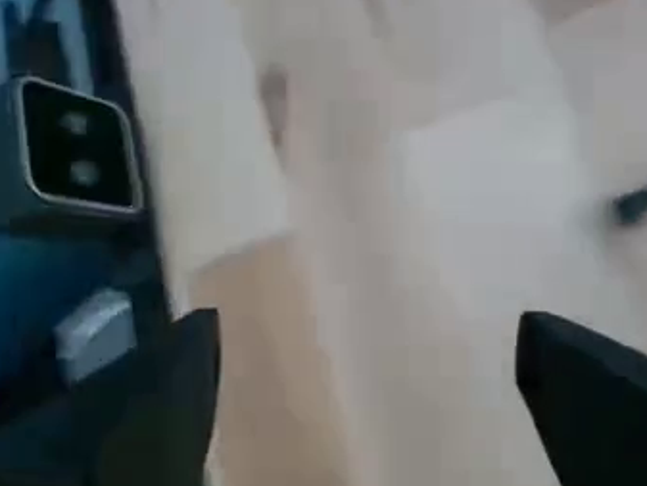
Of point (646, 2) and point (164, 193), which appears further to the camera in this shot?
point (164, 193)

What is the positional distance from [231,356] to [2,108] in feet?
0.35

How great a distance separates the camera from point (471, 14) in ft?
0.59

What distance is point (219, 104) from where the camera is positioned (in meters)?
0.22

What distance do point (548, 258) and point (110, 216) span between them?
0.443 feet

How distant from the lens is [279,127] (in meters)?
0.20

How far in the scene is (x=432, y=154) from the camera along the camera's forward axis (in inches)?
7.08

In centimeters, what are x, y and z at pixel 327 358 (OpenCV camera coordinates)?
(0.1, 3.5, 18.9)

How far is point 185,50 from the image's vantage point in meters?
0.23

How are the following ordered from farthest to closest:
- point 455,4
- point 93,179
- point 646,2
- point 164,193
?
point 164,193 > point 93,179 > point 455,4 > point 646,2

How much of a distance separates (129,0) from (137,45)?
0.066 ft

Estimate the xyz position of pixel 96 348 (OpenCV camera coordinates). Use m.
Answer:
(-0.082, 0.038, 0.226)

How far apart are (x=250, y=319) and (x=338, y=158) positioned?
0.06m

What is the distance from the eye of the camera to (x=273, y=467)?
0.633 feet

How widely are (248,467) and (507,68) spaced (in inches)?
5.63

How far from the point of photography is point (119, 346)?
0.22m

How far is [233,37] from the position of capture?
0.22m

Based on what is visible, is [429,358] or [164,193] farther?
[164,193]

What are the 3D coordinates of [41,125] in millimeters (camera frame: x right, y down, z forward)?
(-88, -36, 191)

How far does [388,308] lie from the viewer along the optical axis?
0.18 meters

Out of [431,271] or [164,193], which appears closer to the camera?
[431,271]

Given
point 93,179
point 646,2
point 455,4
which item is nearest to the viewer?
point 646,2

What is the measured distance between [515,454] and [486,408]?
1.3 centimetres
